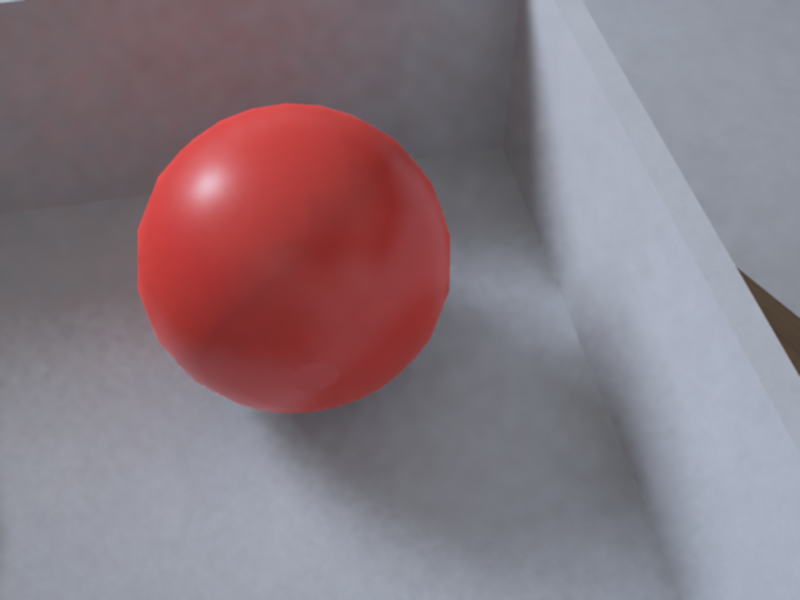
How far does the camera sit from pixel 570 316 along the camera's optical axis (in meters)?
0.250

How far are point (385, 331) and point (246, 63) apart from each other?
0.106 metres

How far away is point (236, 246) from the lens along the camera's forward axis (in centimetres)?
17.8

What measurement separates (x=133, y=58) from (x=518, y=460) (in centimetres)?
15.2

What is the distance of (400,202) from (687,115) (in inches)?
57.43

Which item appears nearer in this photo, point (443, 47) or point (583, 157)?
point (583, 157)

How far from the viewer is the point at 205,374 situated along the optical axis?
195mm

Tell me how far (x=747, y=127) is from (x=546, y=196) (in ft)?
4.569

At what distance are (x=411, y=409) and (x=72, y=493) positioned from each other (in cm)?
8.7

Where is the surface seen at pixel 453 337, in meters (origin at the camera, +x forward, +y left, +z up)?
(0.246, -0.015, -0.011)

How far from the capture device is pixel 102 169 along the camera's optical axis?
27.2 cm

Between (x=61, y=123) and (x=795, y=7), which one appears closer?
(x=61, y=123)

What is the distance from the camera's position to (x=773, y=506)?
0.152 metres

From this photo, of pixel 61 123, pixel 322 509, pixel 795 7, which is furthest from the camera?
pixel 795 7

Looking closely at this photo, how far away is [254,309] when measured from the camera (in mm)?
180

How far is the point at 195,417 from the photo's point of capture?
0.230 meters

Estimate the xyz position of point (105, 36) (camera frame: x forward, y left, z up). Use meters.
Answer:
(0.238, 0.080, 0.072)

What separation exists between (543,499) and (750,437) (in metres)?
0.069

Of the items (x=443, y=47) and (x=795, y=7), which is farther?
(x=795, y=7)

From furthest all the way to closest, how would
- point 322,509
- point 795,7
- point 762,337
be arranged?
point 795,7, point 322,509, point 762,337

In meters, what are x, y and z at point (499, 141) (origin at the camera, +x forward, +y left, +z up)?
(0.294, -0.033, 0.053)

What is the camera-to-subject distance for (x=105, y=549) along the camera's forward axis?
207mm

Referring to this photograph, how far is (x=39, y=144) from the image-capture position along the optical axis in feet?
0.854
